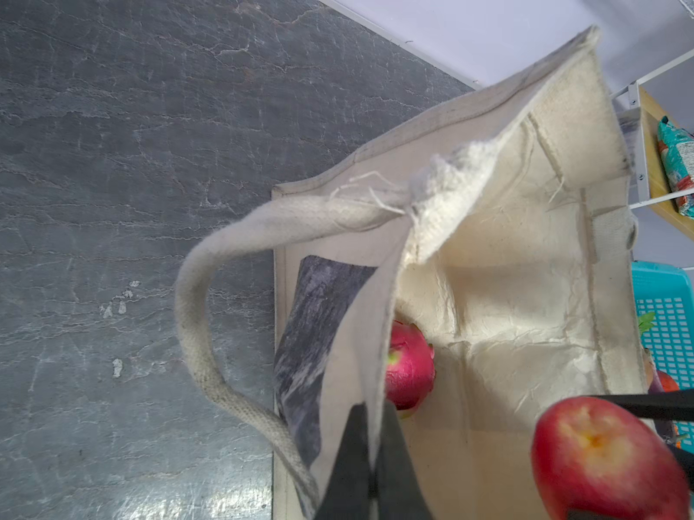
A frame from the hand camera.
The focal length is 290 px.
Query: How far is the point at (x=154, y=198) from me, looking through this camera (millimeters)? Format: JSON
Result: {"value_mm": 300}
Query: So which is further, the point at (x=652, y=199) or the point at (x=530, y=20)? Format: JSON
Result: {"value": "point at (x=530, y=20)"}
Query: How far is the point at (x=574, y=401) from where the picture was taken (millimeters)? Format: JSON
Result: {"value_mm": 141}
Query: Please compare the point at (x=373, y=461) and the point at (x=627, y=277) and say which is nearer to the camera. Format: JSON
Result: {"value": "point at (x=373, y=461)"}
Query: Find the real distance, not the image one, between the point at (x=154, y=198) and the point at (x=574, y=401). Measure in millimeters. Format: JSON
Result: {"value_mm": 364}
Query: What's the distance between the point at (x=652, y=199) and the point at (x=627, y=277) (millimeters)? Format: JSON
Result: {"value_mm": 277}
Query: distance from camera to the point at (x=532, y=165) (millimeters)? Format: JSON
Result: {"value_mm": 204}
